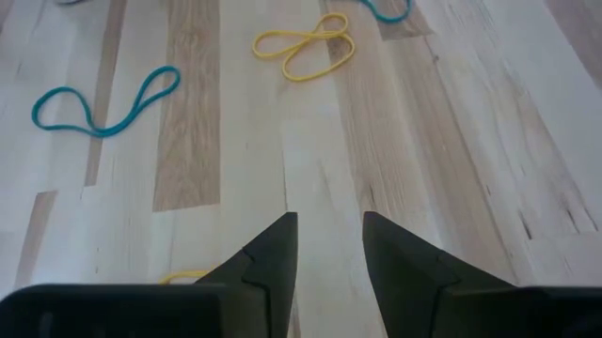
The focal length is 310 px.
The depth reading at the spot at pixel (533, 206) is 0.180 m.
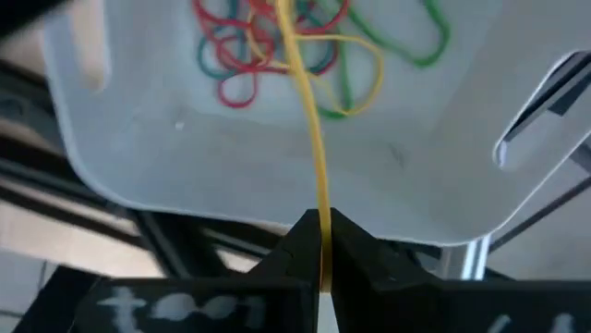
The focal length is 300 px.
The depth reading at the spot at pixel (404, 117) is 0.195 m.
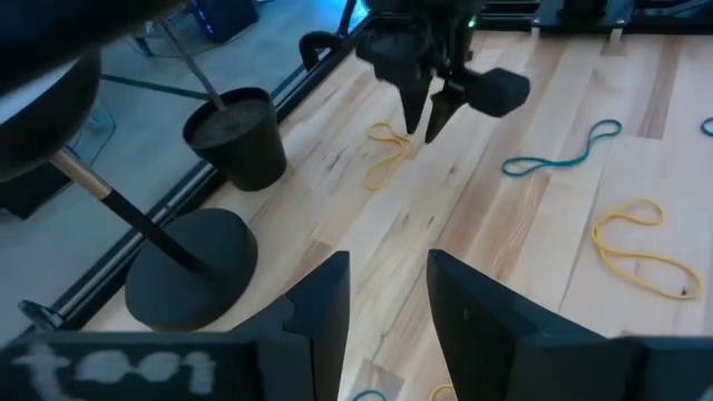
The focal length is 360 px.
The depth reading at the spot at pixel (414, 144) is 0.473 m.
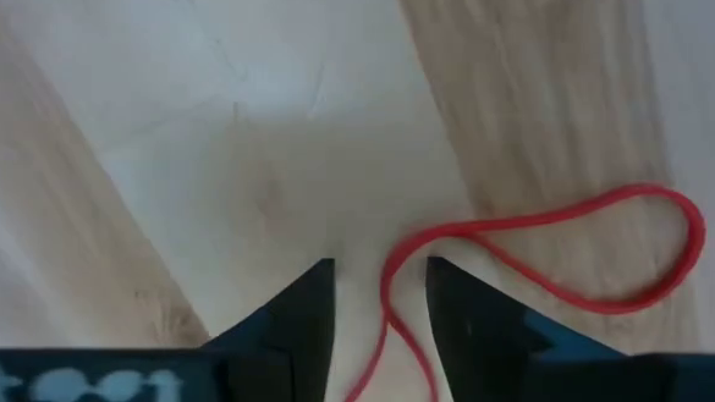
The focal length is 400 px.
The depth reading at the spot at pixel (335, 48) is 0.088 m.
